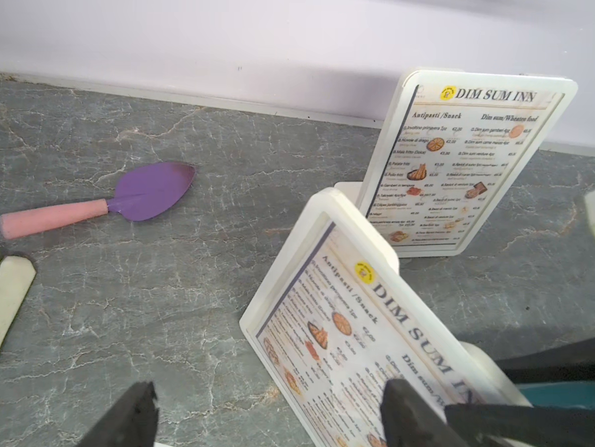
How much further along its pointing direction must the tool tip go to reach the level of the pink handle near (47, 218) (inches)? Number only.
10.4

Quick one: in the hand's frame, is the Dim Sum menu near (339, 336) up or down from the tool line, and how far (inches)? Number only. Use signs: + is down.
3.9

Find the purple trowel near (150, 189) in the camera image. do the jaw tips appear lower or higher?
lower

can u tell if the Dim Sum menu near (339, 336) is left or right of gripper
right

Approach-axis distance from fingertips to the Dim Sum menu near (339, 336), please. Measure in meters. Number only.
0.119

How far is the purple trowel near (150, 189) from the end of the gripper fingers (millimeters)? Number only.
366

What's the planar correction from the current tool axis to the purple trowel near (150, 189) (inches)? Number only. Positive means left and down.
5.6, 3.2

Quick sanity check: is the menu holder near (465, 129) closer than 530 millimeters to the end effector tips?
yes

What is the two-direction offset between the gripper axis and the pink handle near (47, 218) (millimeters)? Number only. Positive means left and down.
236, 85

